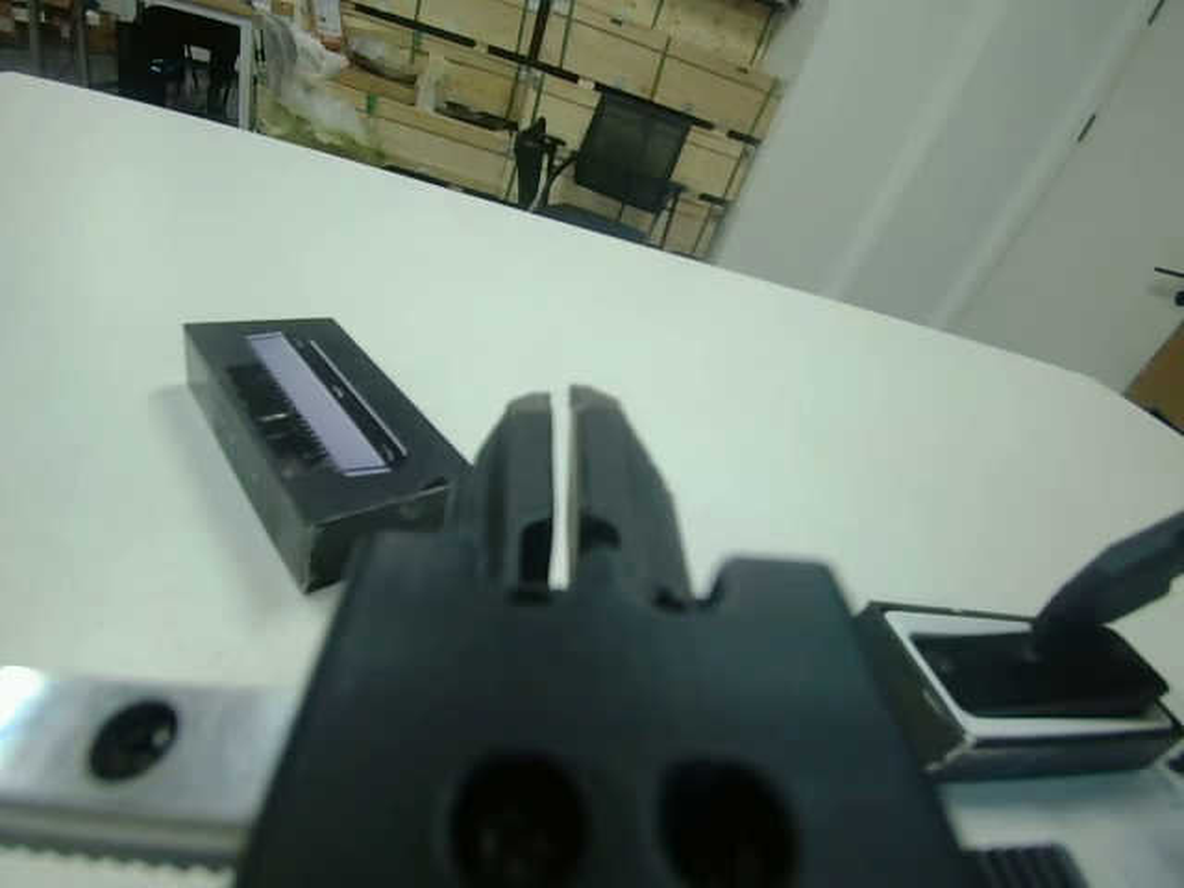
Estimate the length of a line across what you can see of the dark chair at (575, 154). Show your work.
True span ≈ 67.9 cm
Edge pixels: (517, 139), (674, 181)
Apparent span = √((674 - 517)² + (181 - 139)²) = 163 px
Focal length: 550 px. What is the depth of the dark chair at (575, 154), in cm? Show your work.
Depth = focal length · true span / apparent span = 550 · 67.9 / 163 = 229.1 cm
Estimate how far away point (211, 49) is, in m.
2.849
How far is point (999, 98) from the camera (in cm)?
226.4
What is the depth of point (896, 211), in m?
2.515
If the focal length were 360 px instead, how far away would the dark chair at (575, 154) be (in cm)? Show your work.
Depth = focal length · true span / apparent span = 360 · 67.9 / 163 = 150.0 cm
